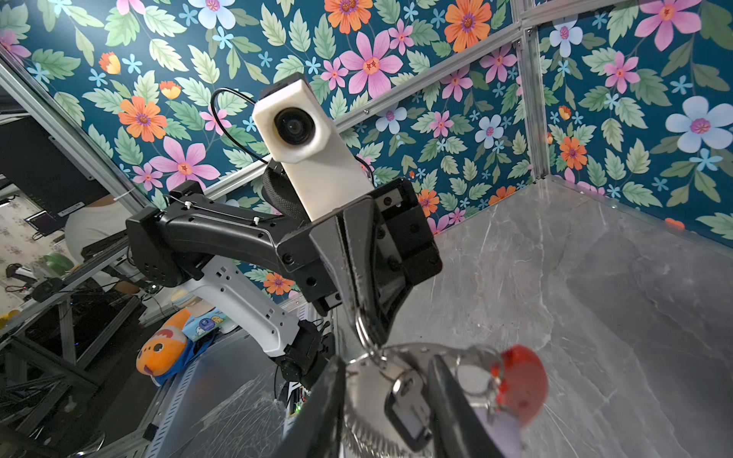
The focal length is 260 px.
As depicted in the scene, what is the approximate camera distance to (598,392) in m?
0.360

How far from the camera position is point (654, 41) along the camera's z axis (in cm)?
42.1

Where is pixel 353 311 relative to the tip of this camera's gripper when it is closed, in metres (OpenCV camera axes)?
(-0.012, -0.015, 0.013)

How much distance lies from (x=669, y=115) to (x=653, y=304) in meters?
0.310

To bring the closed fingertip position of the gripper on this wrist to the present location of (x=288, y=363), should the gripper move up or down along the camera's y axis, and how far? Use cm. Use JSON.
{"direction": "down", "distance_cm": 19.4}

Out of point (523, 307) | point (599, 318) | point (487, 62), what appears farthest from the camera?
point (487, 62)

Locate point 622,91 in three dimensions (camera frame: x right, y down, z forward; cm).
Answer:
(46.6, -23.8, 50.1)

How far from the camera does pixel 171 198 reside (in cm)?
34.0

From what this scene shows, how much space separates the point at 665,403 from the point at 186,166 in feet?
3.126

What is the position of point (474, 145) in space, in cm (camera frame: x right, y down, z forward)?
(26.6, -20.6, 75.7)

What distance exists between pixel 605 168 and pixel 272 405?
0.914 m

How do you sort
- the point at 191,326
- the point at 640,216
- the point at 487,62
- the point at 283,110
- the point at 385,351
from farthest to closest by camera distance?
the point at 191,326, the point at 487,62, the point at 640,216, the point at 283,110, the point at 385,351

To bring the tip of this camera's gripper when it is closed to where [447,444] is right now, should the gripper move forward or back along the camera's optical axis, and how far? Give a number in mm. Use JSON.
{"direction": "back", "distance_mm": 33}

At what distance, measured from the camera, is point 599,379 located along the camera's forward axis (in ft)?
1.213

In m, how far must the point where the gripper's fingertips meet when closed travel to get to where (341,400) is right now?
0.022

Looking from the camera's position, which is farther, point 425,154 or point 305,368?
point 425,154

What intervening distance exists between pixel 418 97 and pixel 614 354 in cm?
61.9

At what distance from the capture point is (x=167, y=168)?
61.5 cm

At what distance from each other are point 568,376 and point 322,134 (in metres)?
0.479

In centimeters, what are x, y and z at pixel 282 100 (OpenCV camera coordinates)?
(-5.2, -5.7, 13.0)

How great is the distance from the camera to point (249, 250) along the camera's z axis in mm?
298

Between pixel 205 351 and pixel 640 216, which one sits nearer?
pixel 640 216

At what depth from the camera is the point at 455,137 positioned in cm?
73.5

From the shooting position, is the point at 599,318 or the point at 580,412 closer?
the point at 580,412

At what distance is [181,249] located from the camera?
32.6 cm

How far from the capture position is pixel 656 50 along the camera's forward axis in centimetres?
42.4

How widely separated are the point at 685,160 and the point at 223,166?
0.955 meters
